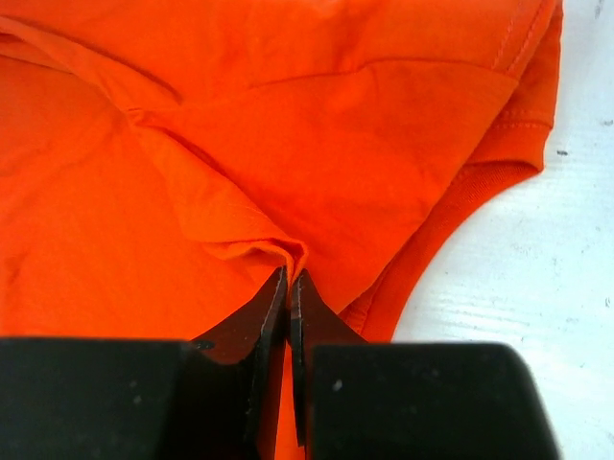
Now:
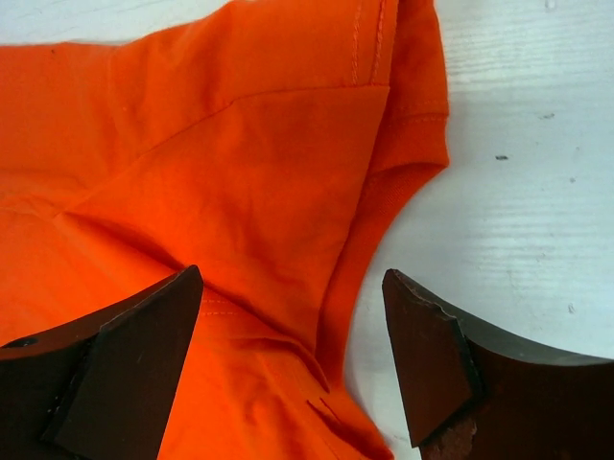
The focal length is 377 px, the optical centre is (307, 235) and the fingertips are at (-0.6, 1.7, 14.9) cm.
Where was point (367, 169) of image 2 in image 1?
[471, 154]
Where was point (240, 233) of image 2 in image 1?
[316, 190]
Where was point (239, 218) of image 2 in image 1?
[322, 177]
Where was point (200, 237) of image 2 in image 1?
[277, 182]
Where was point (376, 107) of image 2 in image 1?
[502, 96]
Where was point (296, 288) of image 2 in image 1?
[358, 253]
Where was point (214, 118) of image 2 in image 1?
[336, 77]
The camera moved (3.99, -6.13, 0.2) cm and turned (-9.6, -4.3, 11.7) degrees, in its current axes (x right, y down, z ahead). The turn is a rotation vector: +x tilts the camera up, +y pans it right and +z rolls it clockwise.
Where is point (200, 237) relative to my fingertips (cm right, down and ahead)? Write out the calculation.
In image 1: (277, 182)
Lens distortion: small
Corrected for the turn = (277, 182) rotated by (9.6, 4.3, -11.7) degrees = (288, 121)
Shift in y = 121 − 237 = -116 px
Pixels from centre = 121 − 235 = -114 px
Depth = (focal length × move down − pixels from centre × move ahead) / shift = (377 × (-6.13) − (-114) × 0.2) / (-116) = (-2311.01 − (-22.8)) / (-116) = -2288.21 / (-116) = 19.7 cm
Right of the camera = (x − centre x) × depth / focal length = (200 − 307) × 19.7 / 377 = -5.6 cm
Down from the camera = (y − centre y) × depth / focal length = (237 − 235) × 19.7 / 377 = 0.1 cm
From the fingertips = (right, down, depth) − fingertips = (-5.6, 0.1, 19.7) − (-0.6, 1.7, 14.9) = (-5.0, -1.6, 4.8) cm
Between the fingers? no
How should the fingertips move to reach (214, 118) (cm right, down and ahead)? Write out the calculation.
In image 1: (336, 77)
Lens distortion: small
Corrected for the turn = (336, 77) rotated by (9.6, 4.3, -11.7) degrees = (326, -11)
Shift in y = -11 − 118 = -129 px
Pixels from centre = -11 − 235 = -246 px
Depth = (focal length × move down − pixels from centre × move ahead) / shift = (377 × (-6.13) − (-246) × 0.2) / (-129) = (-2311.01 − (-49.2)) / (-129) = -2261.81 / (-129) = 17.5 cm
Right of the camera = (x − centre x) × depth / focal length = (214 − 307) × 17.5 / 377 = -4.3 cm
Down from the camera = (y − centre y) × depth / focal length = (118 − 235) × 17.5 / 377 = -5.4 cm
From the fingertips = (right, down, depth) − fingertips = (-4.3, -5.4, 17.5) − (-0.6, 1.7, 14.9) = (-3.7, -7.1, 2.6) cm
Between the fingers? no
